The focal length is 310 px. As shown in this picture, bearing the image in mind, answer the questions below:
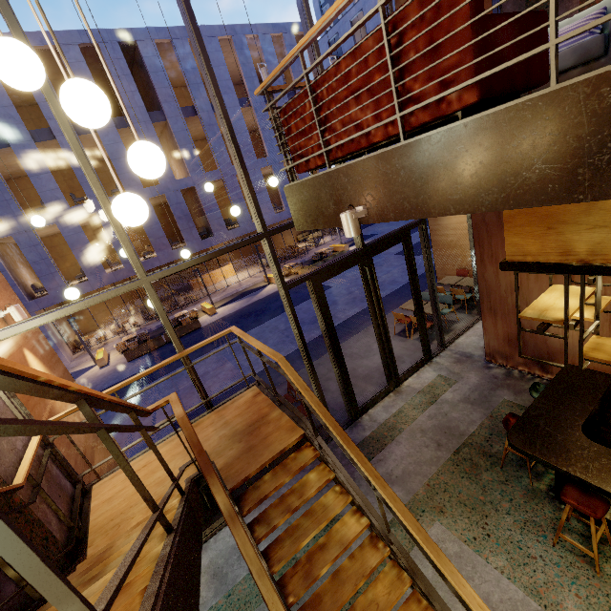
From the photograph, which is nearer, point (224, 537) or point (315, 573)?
point (315, 573)

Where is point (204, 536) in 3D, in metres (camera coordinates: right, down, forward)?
(-1.81, 4.14, 5.48)

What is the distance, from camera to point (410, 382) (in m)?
7.64

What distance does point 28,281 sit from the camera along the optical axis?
60.7 ft

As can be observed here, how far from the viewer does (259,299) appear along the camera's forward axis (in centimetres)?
1942

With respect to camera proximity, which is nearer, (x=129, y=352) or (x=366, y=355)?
(x=366, y=355)

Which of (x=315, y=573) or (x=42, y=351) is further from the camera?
(x=42, y=351)

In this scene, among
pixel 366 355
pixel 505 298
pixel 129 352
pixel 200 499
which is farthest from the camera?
pixel 129 352

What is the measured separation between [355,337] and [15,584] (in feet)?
29.8

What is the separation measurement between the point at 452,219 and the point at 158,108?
62.8ft

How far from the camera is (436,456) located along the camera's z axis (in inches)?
221

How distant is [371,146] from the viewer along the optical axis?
9.71ft

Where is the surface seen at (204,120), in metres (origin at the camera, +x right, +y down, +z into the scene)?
(-6.55, -12.02, 19.88)

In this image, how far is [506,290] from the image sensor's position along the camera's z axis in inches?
251

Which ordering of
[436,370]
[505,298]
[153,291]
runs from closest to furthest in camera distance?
[153,291], [505,298], [436,370]

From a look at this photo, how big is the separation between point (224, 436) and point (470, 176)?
4245mm

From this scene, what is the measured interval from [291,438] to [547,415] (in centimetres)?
367

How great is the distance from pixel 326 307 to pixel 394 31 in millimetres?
4382

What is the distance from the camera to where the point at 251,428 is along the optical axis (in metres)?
4.36

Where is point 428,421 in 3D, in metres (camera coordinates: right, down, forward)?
(2.57, 2.43, 6.40)

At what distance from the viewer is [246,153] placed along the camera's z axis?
21625 millimetres

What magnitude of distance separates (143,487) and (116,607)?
504mm

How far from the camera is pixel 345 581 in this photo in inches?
121
